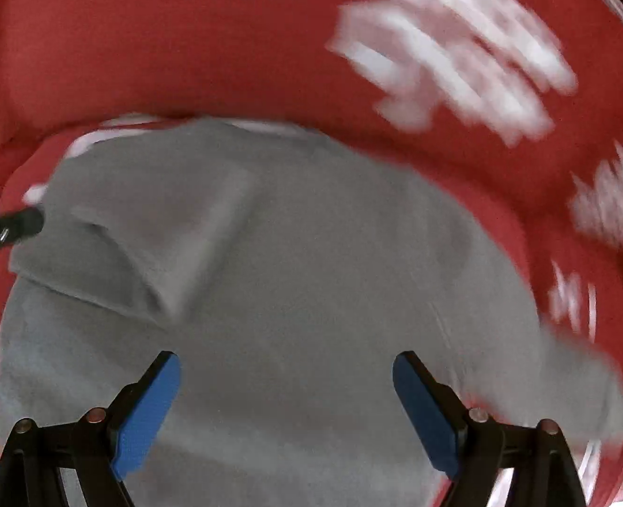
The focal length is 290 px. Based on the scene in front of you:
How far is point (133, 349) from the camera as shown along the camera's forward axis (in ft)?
0.54

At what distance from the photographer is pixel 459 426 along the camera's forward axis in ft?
0.21

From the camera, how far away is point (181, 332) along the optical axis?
0.585 ft

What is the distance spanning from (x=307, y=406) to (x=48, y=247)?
0.882ft

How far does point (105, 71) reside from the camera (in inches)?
8.42

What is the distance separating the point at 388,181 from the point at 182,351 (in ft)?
0.74

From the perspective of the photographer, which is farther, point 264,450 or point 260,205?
point 260,205

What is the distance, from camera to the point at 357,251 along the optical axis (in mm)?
224

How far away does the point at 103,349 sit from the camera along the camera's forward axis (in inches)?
6.34

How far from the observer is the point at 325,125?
290mm

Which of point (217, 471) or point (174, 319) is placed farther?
point (174, 319)

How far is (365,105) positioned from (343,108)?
2.2 centimetres

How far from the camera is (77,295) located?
178 millimetres

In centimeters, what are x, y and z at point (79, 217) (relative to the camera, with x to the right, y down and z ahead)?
(-22.0, -4.0, 21.0)

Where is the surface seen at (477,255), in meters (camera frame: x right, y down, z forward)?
(0.157, -0.001, 0.241)

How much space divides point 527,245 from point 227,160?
0.36m

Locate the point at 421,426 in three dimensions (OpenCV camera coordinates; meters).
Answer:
(0.039, 0.057, 0.080)

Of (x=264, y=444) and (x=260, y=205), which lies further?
(x=260, y=205)

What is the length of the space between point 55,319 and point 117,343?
7.3cm

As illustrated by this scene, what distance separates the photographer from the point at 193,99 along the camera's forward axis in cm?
27.1

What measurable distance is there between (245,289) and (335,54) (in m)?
0.21
